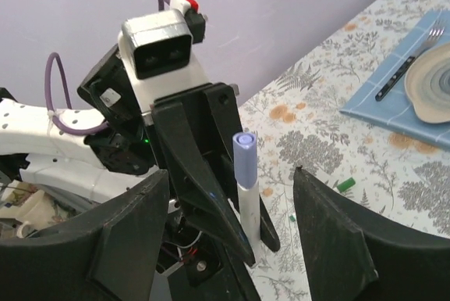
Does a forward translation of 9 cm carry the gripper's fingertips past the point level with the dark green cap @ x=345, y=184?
no
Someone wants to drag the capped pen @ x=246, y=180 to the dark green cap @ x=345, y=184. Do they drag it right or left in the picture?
right
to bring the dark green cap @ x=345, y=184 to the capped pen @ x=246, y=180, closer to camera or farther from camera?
closer
